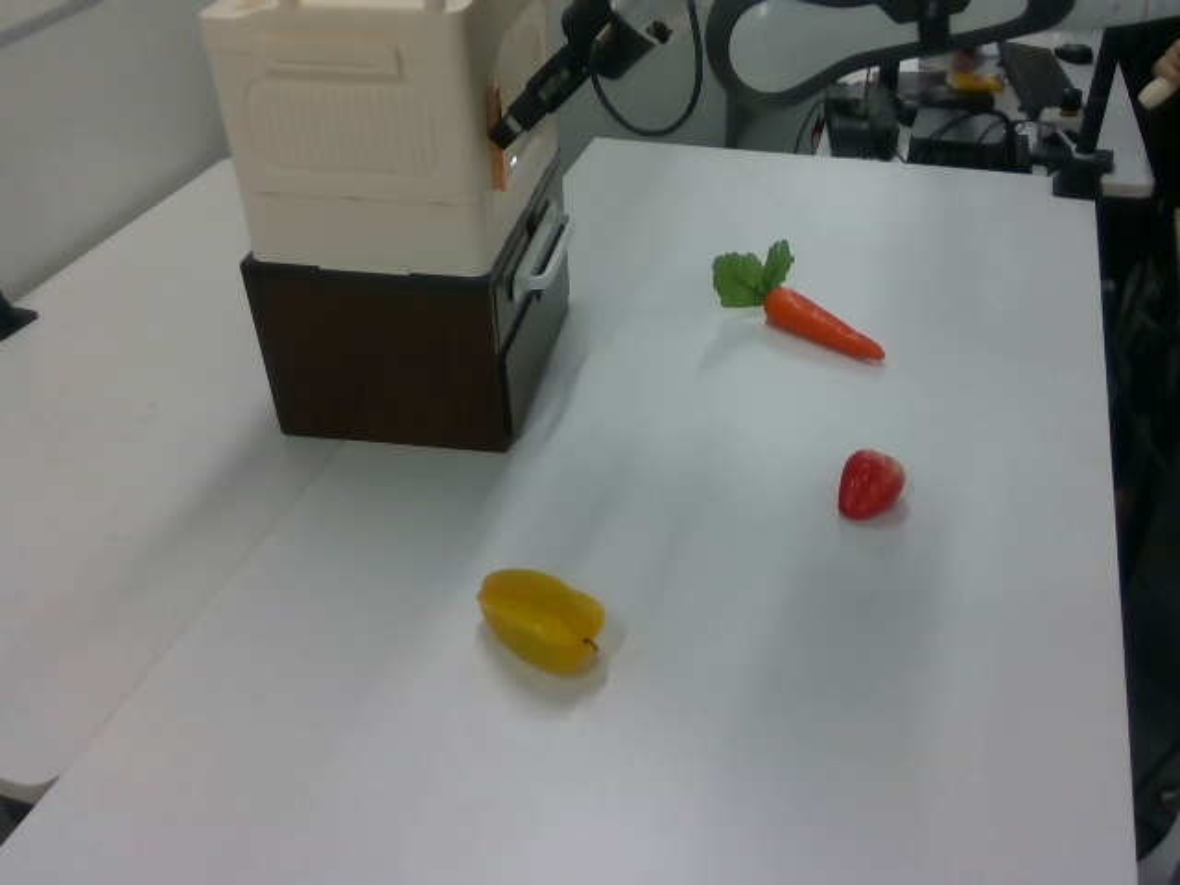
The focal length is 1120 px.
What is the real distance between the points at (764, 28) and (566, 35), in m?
0.212
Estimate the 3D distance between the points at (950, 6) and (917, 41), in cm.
3.2
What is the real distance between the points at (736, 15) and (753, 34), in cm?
2.0
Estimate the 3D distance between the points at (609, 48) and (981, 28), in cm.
30.5
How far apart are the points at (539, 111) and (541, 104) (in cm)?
1.0
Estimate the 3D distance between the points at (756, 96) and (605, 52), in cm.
16.6
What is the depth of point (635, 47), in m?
0.954
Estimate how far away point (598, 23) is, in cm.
94.3
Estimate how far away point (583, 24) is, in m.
0.951
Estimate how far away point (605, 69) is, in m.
0.971
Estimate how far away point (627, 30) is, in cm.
96.2
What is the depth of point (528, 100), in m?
0.981
